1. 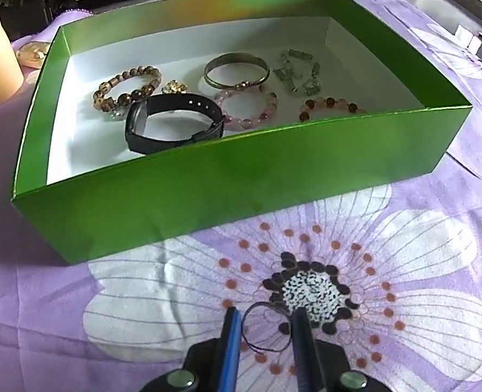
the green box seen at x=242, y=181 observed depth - 17.4 centimeters
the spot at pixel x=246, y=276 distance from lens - 18.6 centimeters
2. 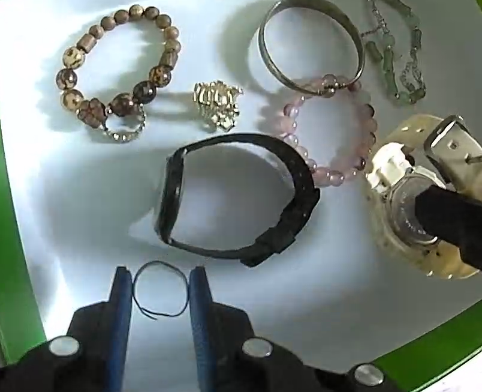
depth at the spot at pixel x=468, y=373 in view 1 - 14.5 centimeters
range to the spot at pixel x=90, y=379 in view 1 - 14.7 centimeters
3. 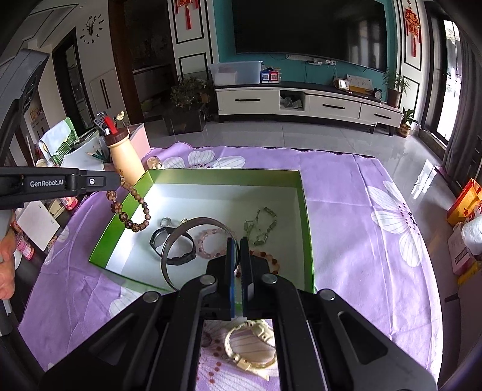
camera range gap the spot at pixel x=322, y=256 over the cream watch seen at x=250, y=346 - 7.9 centimeters
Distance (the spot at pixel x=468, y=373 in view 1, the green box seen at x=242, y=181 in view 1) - 18.0 centimeters
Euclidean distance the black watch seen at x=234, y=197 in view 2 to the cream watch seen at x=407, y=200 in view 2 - 8.1 centimeters
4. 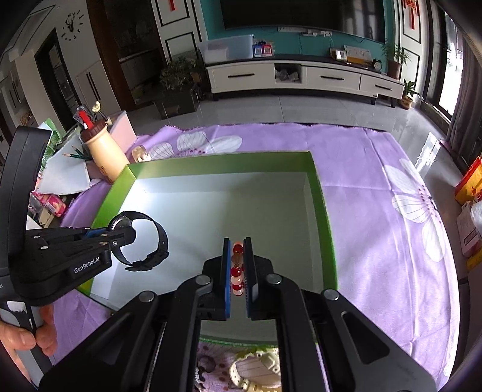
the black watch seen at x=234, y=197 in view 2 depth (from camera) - 17.4 centimeters
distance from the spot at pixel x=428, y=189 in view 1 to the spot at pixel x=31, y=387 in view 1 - 30.5 centimeters
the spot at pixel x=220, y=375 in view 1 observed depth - 7.9 centimeters
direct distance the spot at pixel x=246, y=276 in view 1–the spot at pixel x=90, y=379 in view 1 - 10.9 centimeters
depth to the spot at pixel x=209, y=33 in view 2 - 18.0 centimeters
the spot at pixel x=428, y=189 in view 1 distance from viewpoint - 22.8 centimeters
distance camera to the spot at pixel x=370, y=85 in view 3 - 138.3 centimeters
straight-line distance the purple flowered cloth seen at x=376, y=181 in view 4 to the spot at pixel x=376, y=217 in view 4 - 7.8 centimeters
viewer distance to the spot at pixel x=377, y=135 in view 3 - 153.2 centimeters
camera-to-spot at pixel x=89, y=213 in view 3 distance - 35.0 centimeters
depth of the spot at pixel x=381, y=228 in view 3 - 25.9 centimeters
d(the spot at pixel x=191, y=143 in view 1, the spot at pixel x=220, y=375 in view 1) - 16.4 centimeters
